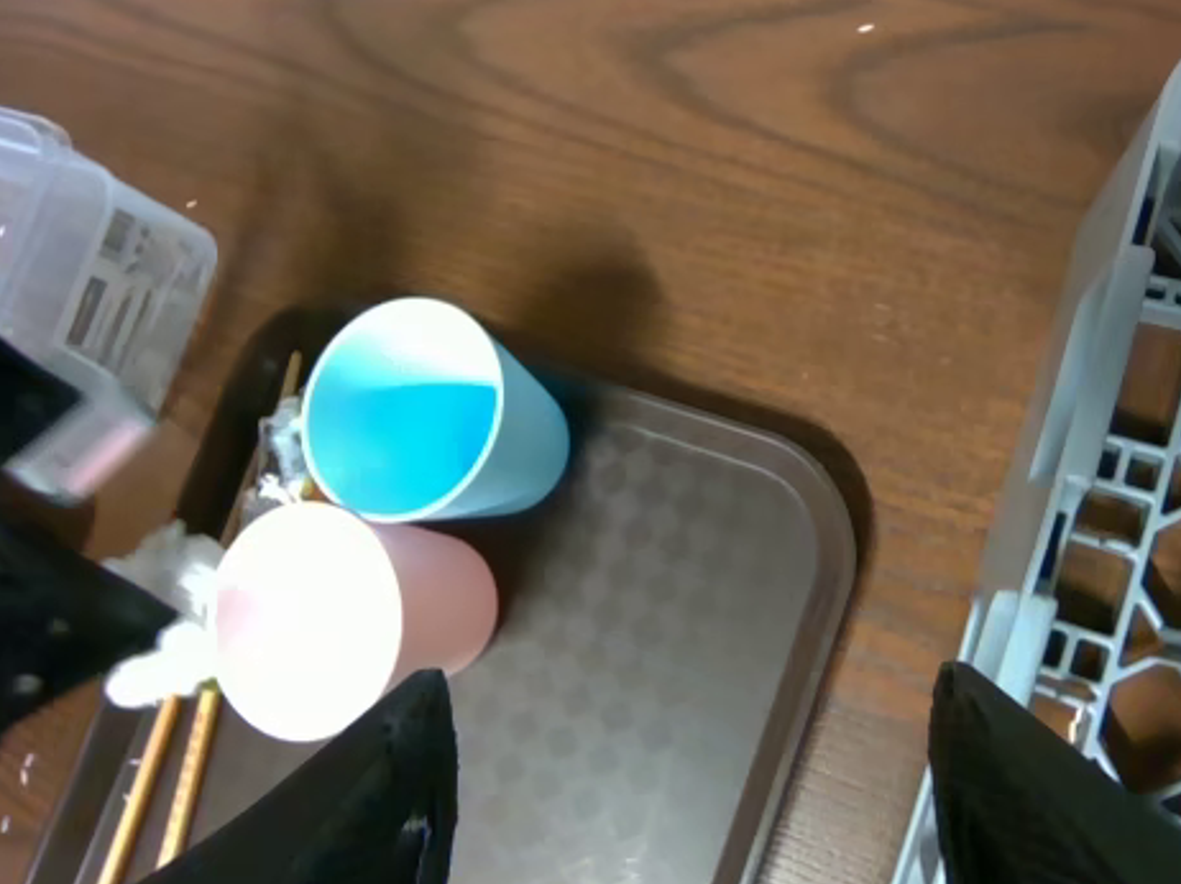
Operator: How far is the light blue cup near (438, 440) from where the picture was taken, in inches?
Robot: ~13.0 in
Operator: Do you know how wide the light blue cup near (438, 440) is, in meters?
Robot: ~0.091 m
